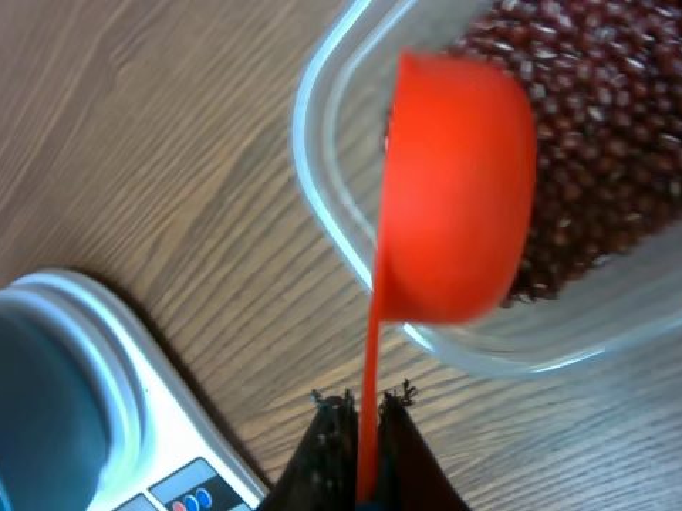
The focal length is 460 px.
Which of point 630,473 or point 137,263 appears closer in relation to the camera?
point 630,473

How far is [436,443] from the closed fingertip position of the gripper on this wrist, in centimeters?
15.4

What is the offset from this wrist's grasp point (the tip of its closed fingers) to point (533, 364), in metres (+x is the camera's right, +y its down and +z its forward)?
(0.047, -0.004, 0.029)

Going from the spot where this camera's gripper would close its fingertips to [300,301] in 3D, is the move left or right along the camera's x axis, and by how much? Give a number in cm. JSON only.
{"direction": "left", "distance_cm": 2.8}

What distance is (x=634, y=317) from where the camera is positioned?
4.56 inches

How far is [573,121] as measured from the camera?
13.9 cm

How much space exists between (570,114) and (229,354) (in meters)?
0.218

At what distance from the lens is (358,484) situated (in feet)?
0.218

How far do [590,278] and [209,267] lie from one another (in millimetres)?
196

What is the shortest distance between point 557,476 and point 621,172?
0.485 feet

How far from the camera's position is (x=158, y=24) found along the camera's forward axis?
0.239 metres

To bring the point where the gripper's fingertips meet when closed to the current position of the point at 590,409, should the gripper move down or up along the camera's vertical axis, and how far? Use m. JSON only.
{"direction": "down", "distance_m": 0.033}

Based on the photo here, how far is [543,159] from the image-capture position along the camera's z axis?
14.4cm

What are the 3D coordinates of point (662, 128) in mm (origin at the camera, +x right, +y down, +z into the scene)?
(96, -38, 129)

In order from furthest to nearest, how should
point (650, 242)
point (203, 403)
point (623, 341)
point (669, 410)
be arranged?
point (203, 403), point (669, 410), point (650, 242), point (623, 341)

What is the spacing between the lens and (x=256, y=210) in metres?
0.242

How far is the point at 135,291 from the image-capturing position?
29.6 cm

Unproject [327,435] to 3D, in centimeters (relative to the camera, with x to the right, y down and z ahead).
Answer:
(-0.2, 2.9, 7.4)

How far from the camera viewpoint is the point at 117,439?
0.275m

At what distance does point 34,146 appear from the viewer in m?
0.302

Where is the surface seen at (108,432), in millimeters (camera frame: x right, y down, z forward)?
(-133, 102, 274)

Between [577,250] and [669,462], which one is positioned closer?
[577,250]

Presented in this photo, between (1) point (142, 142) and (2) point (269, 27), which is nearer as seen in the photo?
(2) point (269, 27)

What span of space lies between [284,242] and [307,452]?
0.575ft

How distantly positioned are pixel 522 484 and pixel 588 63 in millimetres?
188

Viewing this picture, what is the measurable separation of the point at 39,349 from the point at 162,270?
7.3cm

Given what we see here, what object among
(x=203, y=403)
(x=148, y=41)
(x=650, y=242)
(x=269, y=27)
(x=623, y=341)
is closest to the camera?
(x=623, y=341)
